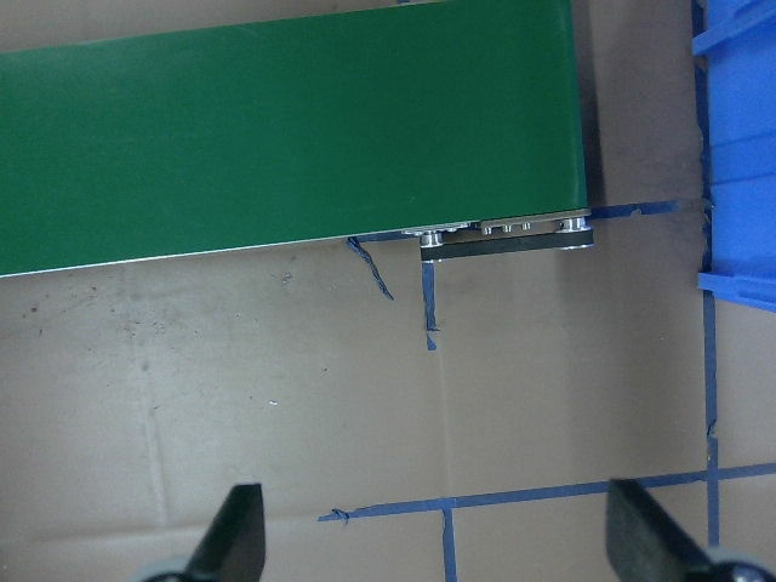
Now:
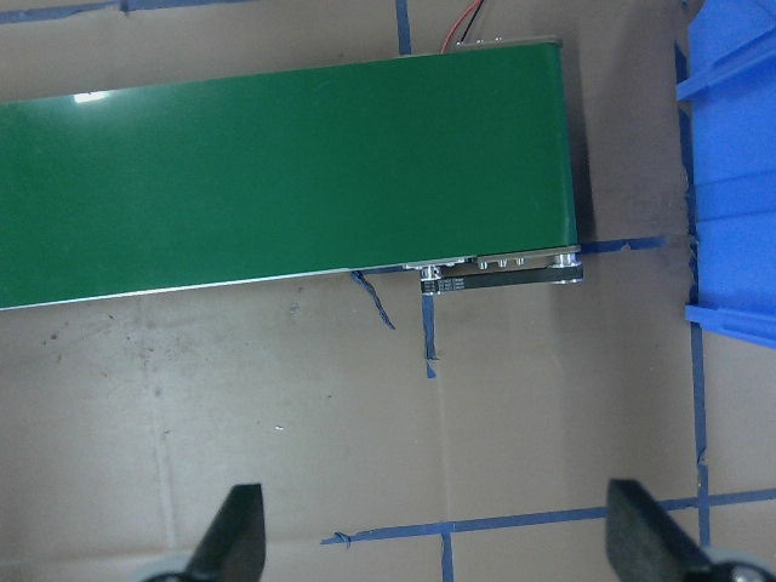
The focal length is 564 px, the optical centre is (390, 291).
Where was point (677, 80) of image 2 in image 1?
[693, 33]
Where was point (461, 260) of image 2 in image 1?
[464, 224]
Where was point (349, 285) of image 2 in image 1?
[345, 253]
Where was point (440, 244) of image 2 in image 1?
[443, 208]
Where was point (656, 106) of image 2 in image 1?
[671, 61]
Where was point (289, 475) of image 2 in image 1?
[284, 451]
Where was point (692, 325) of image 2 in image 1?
[705, 293]
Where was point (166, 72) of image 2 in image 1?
[147, 24]
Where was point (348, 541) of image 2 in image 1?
[346, 518]
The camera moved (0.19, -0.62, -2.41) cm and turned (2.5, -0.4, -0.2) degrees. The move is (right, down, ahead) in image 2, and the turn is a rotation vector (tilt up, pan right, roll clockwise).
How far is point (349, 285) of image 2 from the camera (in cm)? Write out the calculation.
Same point in image 1: (345, 253)
Lens distortion: small
Without the rotation = (345, 253) rotated by (-2.5, 0.4, 0.2) degrees = (349, 278)
Disparity in y = 278 - 285 = -7 px, too small to triangulate
Depth ~ 49.5 cm
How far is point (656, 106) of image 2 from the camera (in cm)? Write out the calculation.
Same point in image 1: (671, 61)
Lens distortion: small
Without the rotation = (671, 61) rotated by (-2.5, 0.4, 0.2) degrees = (672, 89)
Disparity in y = 89 - 106 = -17 px
Pixels from centre = 89 - 291 = -202 px
Depth = (focal length * move down - pixels from centre * move ahead) / disparity = (564 * (-0.62) - (-202) * (-2.41)) / (-17) = (-349.68 - 486.82) / (-17) = -836.5 / (-17) = 49.2 cm
